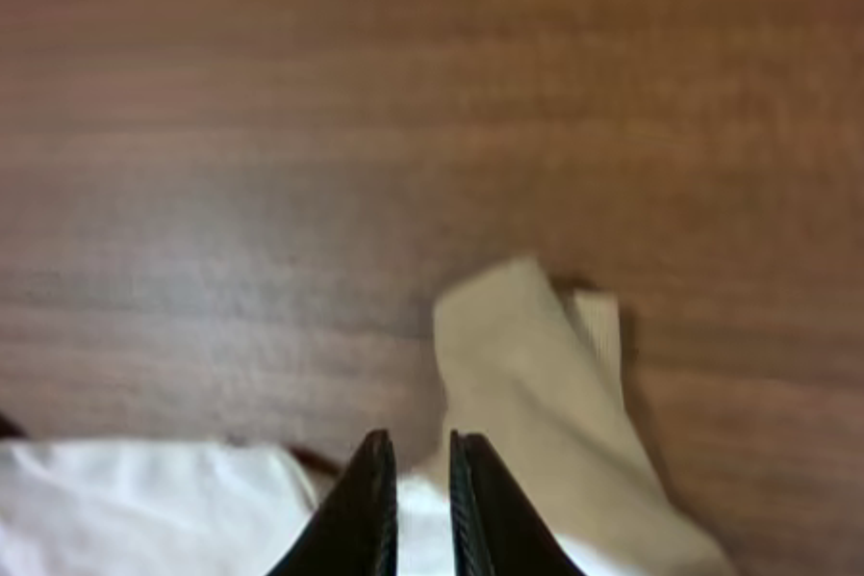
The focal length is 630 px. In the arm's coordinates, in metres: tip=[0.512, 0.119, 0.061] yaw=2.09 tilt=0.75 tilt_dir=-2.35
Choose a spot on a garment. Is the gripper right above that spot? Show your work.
Garment: pixel (12, 509)
Going straight down, the gripper lands at: (503, 442)
Offset right in the picture ≈ -0.159 m
Offset up in the picture ≈ -0.023 m
Picture right, in the arm's axes = (cos(yaw), sin(yaw)) = (cos(2.09), sin(2.09)) = (-0.496, 0.868)
Picture up, in the arm's axes = (-sin(yaw), cos(yaw)) = (-0.868, -0.496)
Move = offset right · picture right + offset up · picture up = -0.159 · (-0.496, 0.868) + (-0.023) · (-0.868, -0.496) = (0.099, -0.127) m
Goal = tip + move = (0.512, 0.119) + (0.099, -0.127) = (0.611, -0.008) m
Length of the move = √(0.099² + (-0.127)²) = 0.161 m
Lined up (within 0.02 m)? 0.161 ≥ 0.02, so no
